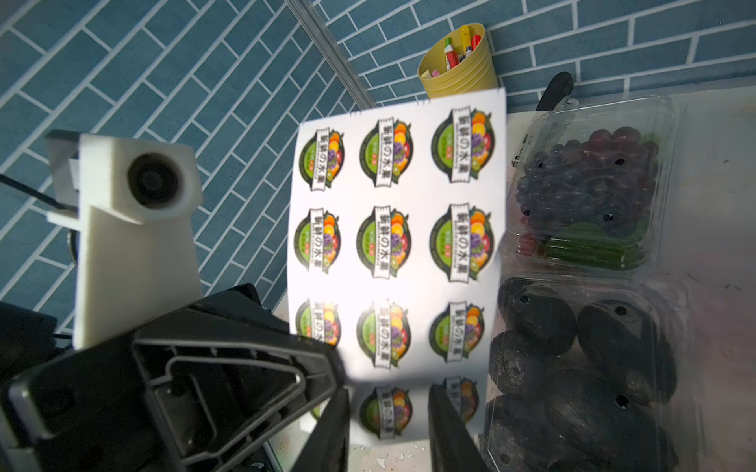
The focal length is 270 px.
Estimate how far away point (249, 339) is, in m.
0.094
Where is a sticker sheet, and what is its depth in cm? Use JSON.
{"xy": [397, 218], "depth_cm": 9.0}
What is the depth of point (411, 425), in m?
0.092
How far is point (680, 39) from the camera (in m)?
0.345
